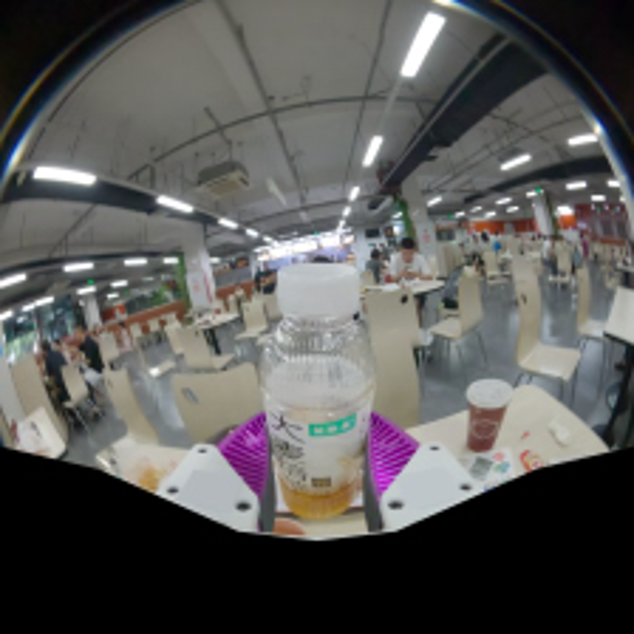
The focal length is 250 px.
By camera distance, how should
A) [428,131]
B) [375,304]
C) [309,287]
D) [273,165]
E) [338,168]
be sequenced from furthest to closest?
[338,168], [273,165], [428,131], [375,304], [309,287]

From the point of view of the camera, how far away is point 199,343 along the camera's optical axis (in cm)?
204.8

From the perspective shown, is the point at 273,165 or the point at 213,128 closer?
the point at 213,128

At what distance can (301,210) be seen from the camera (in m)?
7.294

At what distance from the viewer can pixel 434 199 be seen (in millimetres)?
6542

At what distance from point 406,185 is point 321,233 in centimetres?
312.2

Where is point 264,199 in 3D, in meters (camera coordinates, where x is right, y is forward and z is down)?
(-1.513, 6.441, -3.346)

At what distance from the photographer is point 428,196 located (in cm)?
653.5

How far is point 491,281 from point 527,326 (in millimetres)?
3181

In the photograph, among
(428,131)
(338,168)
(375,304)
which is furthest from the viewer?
(338,168)

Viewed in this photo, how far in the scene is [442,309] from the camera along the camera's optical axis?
7.889ft

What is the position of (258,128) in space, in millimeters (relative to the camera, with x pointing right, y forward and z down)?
(-1020, 3292, -3271)

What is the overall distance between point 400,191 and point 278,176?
11.831 ft

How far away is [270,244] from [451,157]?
20.009ft

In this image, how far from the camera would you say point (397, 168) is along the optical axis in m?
4.882

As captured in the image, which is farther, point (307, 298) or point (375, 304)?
point (375, 304)

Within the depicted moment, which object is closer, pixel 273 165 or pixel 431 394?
pixel 431 394

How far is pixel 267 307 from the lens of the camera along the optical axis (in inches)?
152.47

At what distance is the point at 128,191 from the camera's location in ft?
8.565

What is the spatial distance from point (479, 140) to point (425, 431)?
20.070ft

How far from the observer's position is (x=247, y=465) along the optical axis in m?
0.086

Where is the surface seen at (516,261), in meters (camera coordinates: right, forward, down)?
(2.750, 2.503, -0.751)

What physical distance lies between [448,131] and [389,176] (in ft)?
9.150
